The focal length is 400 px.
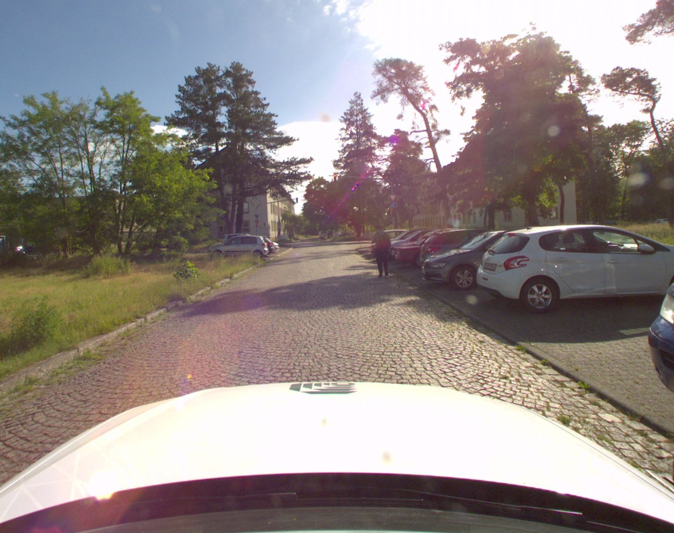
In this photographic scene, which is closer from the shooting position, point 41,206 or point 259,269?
point 259,269

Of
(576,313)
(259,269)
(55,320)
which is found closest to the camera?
(55,320)

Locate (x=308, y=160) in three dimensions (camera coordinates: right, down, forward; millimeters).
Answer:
(-3312, -11838, 44171)

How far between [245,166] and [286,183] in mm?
7810

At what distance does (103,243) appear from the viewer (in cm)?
2282

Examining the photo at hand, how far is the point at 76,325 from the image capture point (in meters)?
6.33

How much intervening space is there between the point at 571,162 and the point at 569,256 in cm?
3576

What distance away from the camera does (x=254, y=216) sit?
72.8 metres

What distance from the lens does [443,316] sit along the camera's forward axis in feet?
24.1

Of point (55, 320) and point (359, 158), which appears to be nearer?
point (55, 320)

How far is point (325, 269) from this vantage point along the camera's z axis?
1642cm

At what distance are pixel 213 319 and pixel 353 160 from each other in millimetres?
64885

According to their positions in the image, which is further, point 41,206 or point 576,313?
point 41,206

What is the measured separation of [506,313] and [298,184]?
37.4m

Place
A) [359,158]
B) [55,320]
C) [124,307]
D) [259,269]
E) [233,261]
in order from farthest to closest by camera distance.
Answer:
[359,158] → [233,261] → [259,269] → [124,307] → [55,320]

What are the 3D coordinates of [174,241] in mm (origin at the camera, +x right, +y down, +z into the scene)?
(-9615, -1421, 22935)

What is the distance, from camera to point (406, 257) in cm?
1554

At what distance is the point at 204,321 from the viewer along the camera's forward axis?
734 centimetres

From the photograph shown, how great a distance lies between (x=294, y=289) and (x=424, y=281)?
382 centimetres

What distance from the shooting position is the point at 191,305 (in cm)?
921

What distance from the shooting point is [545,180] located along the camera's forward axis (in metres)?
34.7

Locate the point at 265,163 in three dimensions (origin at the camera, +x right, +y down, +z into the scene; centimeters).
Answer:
(-779, -1100, 4193)

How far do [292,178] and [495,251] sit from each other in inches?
1536
